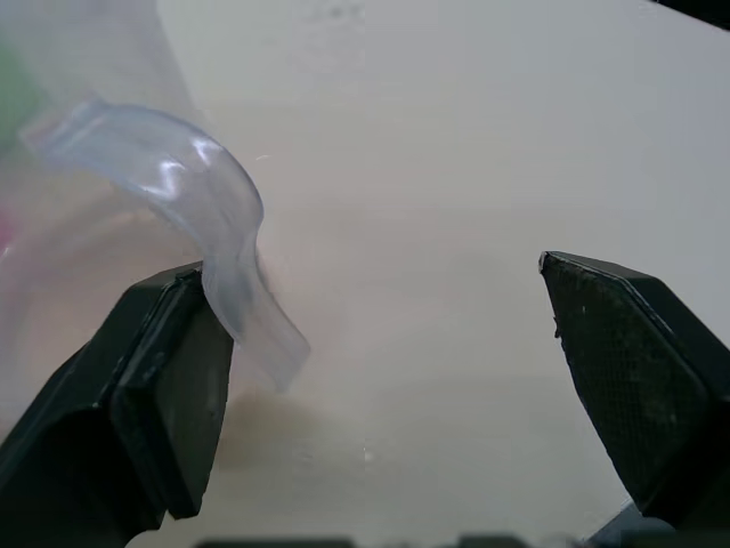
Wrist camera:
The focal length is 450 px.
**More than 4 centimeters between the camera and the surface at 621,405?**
yes

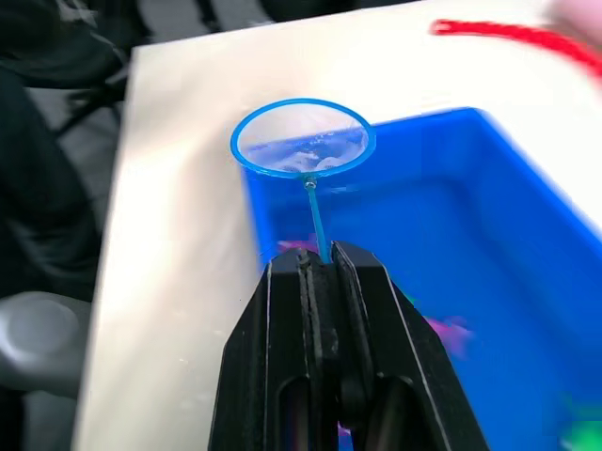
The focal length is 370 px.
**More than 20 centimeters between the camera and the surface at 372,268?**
no

